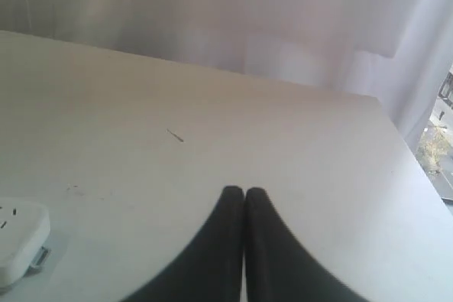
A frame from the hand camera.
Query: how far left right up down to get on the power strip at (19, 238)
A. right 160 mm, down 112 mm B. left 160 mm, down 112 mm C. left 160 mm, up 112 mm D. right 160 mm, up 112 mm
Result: B. left 160 mm, down 112 mm
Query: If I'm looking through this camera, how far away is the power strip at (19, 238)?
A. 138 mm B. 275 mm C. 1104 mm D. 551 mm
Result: B. 275 mm
